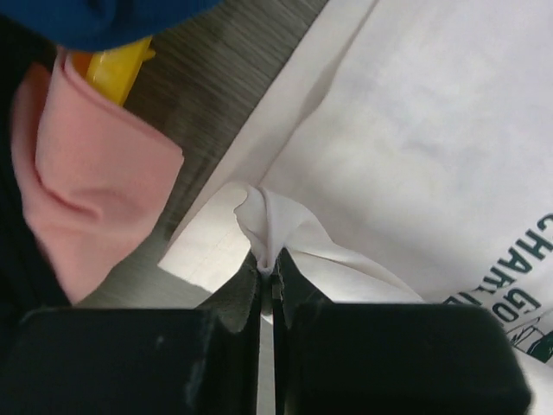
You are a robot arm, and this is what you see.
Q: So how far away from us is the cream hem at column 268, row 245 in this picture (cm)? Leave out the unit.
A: 14.0
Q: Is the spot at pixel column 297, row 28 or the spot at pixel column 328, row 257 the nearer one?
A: spot at pixel column 297, row 28
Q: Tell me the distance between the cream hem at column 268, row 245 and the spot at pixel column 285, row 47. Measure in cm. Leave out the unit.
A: 9.8
